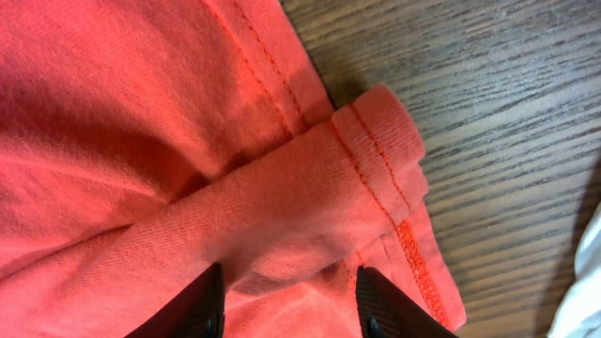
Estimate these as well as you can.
How far across, left or right, is the white garment at x=577, y=323 from the jaws? Spell it out.
=> thirteen centimetres right
From what the wrist cam shows, up or down to be dead-on the white garment at x=577, y=323?
=> down
